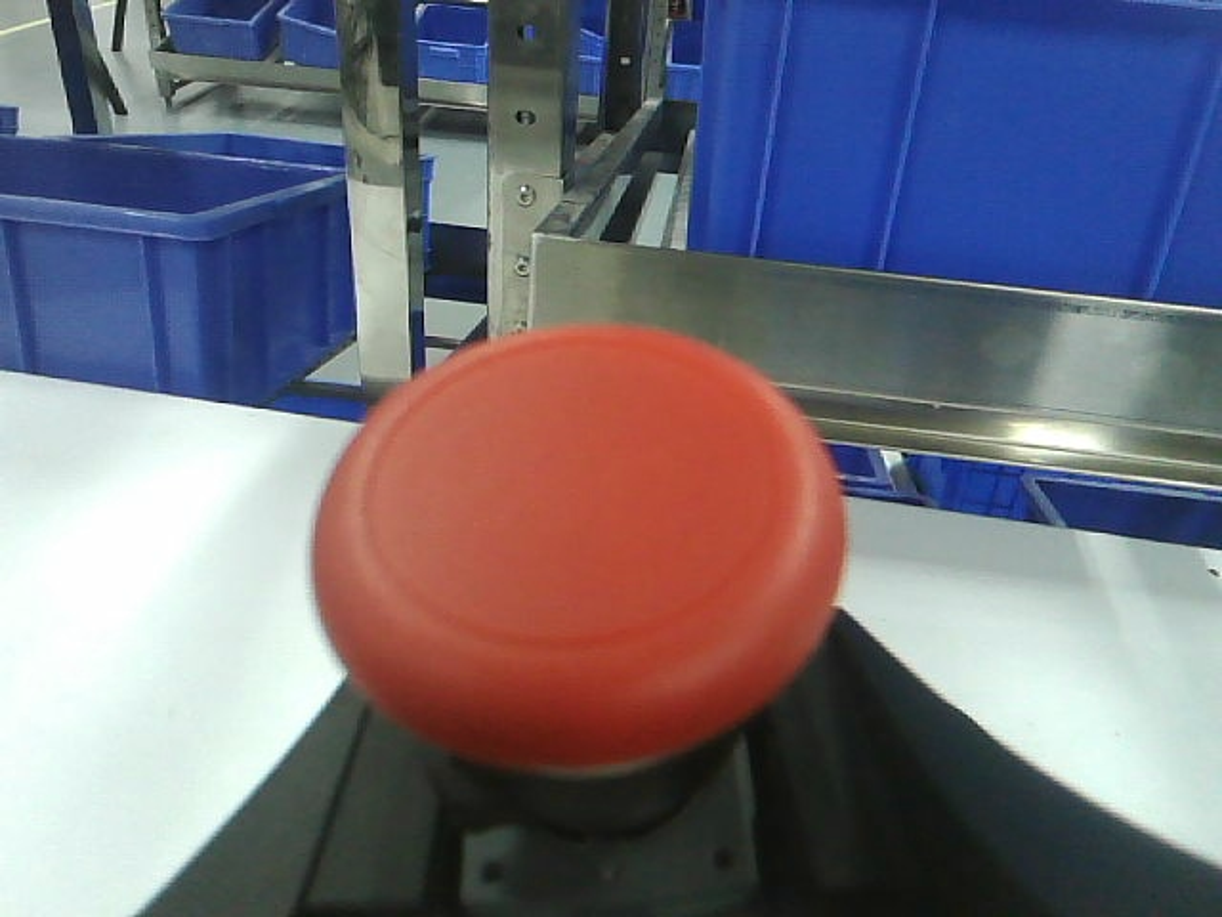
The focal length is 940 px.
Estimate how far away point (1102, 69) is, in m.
0.445
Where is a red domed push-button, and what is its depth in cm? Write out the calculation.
Pixel: (579, 543)
Edges: (318, 581), (842, 516)
Size in the image = sqrt((842 - 318)^2 + (581 - 516)^2) = 528 px
Real size ≈ 4.2 cm
Depth = focal length * real size / size in the image = 940 * 4.2 / 528 = 7.5 cm
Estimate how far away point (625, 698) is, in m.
0.067
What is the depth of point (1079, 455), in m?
0.521
